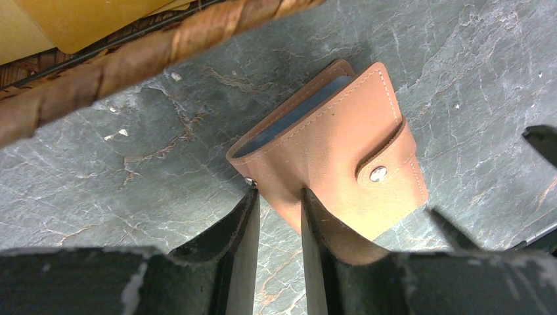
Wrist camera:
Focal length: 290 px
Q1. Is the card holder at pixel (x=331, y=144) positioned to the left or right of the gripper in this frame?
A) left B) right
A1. B)

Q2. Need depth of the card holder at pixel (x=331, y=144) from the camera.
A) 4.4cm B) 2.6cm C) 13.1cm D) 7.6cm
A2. C)

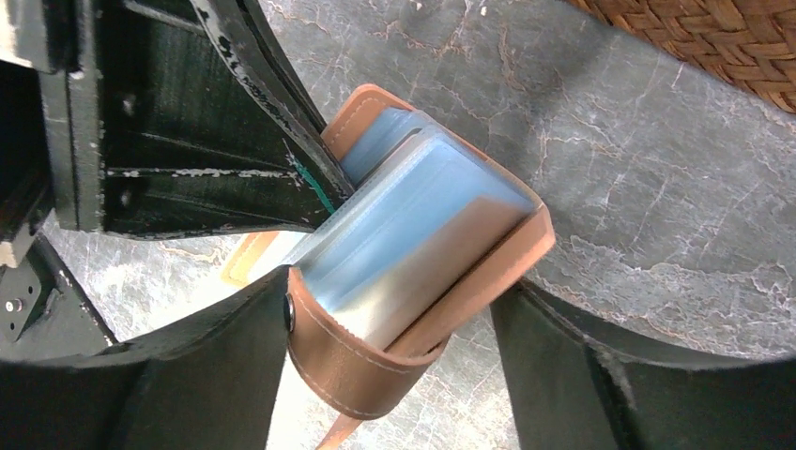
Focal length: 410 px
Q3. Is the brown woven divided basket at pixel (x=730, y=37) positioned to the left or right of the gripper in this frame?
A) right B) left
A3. A)

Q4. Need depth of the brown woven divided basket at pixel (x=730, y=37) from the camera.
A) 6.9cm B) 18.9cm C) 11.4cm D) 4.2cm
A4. C)

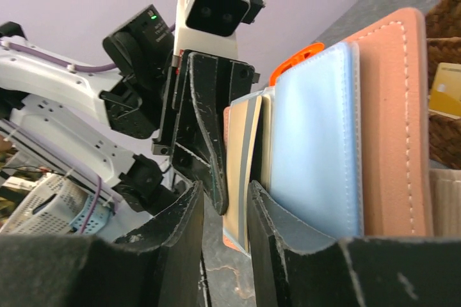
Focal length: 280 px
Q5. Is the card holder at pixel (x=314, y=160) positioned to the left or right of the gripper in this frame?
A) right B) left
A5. A)

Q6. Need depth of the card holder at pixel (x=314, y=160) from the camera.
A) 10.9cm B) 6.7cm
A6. A)

